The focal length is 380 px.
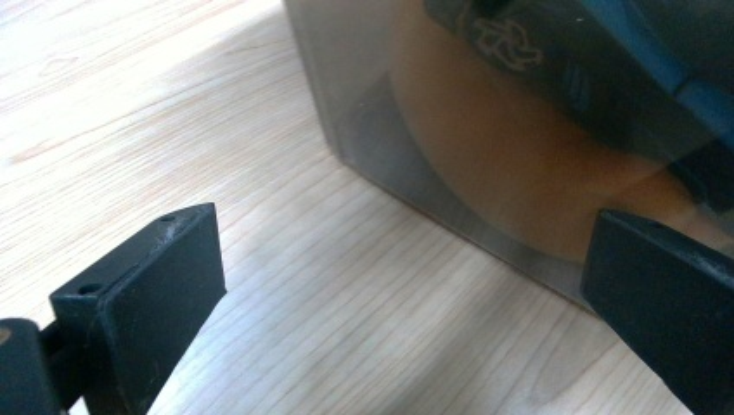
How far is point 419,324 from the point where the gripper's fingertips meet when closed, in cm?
4.4

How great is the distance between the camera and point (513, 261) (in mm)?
148

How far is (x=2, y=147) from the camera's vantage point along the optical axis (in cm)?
18.1

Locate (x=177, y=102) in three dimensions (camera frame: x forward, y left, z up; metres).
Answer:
(0.197, 0.100, 0.055)

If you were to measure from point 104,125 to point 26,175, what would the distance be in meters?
0.040

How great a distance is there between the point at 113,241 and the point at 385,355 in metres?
0.121

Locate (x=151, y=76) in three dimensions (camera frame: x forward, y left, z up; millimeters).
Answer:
(208, 120, 73)

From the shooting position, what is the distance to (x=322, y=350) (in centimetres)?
13.3

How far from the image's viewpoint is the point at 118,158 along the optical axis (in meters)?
0.178

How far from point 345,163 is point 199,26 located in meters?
0.144

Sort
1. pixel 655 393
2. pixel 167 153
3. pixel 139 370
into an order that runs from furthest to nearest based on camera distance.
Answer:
pixel 167 153, pixel 655 393, pixel 139 370

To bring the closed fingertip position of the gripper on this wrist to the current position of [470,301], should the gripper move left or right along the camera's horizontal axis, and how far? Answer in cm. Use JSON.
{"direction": "right", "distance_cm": 2.9}

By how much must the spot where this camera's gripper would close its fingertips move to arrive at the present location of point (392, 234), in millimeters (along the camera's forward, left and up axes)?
(44, -1, -4)

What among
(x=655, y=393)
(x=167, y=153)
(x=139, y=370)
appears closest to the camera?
(x=139, y=370)

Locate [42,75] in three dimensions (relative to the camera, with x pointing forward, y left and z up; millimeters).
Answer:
(209, 182, 74)

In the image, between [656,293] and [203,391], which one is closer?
[656,293]

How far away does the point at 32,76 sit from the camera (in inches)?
8.20

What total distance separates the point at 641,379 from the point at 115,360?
6.11 inches

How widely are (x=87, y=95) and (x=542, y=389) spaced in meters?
0.253

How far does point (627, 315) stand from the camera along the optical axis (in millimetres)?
79

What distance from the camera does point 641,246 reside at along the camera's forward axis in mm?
74

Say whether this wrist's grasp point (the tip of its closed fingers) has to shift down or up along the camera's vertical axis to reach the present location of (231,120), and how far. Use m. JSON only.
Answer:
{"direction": "up", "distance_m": 0.052}

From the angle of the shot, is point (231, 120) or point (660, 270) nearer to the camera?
point (660, 270)

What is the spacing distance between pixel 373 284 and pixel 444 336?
0.032 m

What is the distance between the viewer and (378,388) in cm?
12.7

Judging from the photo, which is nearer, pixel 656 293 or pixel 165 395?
pixel 656 293

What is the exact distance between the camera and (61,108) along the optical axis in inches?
7.69
